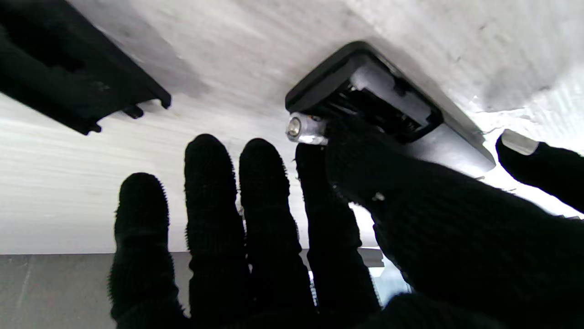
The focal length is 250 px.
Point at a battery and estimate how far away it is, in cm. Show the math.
Location: (303, 130)
Endpoints: (287, 125), (324, 132)
Size in the image = √((324 − 287)² + (132 − 125)²) = 38 px
Real size ≈ 1.4 cm
Depth = focal length × real size / size in the image = 250 × 1.4 / 38 = 9.2 cm
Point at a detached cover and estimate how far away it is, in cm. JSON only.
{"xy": [78, 87], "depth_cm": 7.6}
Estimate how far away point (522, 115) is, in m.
0.130
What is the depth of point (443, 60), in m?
0.088
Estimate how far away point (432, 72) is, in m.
0.094
